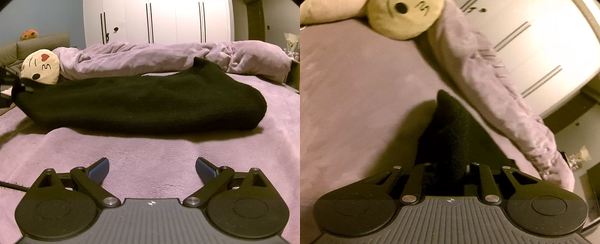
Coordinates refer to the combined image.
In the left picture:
Give the depth of the black knit garment @ x=142, y=101 relative to the camera. Answer in centimetres. Number only. Answer: 19.2
The bed @ x=150, y=150 vs the surface at x=110, y=180: how much deeper into the scene is the first? Answer in centimetres. Number only. Answer: 3.6
How distant is the bed @ x=150, y=150 from the surface at x=209, y=171? Answer in centimetres. Number only. Answer: 8.0
Quick one: depth of the surface at x=161, y=147? Answer in centimetres. Number only. Answer: 16.4
am i right that the surface at x=81, y=181 is further from camera than the surface at x=143, y=167
True or false? Answer: false
In this image, which is closer: the surface at x=209, y=171 or the surface at x=172, y=167? Answer: surface at x=209, y=171
